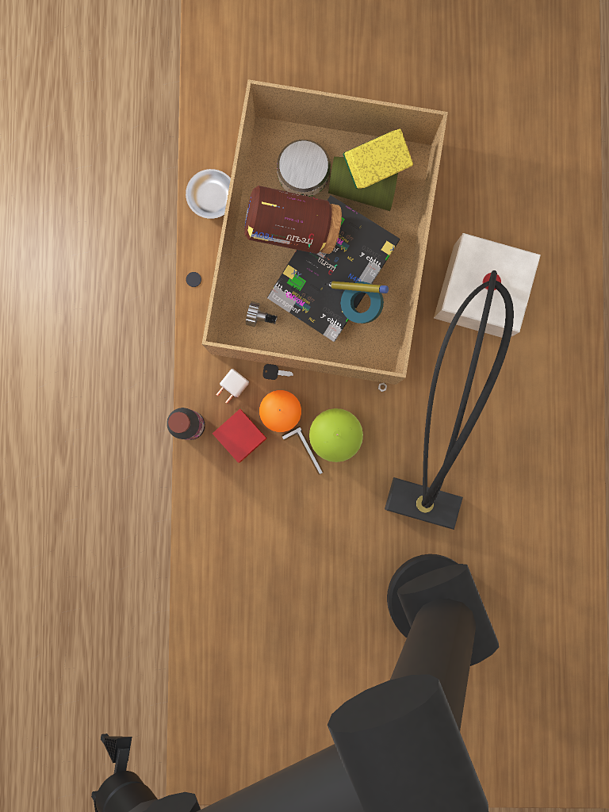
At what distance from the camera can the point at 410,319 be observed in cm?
118.1

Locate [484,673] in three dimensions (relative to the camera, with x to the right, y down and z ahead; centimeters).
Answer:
(28.3, 42.0, 125.5)

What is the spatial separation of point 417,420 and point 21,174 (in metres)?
1.215

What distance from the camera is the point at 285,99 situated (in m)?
1.221

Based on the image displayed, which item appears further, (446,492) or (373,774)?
(446,492)

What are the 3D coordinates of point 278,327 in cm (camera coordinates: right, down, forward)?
(-4.1, -12.6, 128.3)

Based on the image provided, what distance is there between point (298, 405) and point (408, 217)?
35.7cm

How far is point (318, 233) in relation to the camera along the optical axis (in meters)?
1.156

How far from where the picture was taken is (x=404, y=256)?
129.0 cm

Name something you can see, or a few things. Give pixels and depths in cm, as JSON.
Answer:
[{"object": "can", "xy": [304, 167], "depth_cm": 126.2}, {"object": "sponge", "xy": [378, 158], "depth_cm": 117.4}]

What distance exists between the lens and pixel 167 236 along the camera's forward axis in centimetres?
190.7

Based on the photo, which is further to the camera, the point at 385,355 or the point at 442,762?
the point at 385,355

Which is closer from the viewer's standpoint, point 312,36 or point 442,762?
point 442,762

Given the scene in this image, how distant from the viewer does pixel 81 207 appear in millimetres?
1911

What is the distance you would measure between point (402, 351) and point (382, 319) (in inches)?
3.56

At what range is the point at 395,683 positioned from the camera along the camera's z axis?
0.742m

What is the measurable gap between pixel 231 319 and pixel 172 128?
852 millimetres

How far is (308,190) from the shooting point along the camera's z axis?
1.263 meters
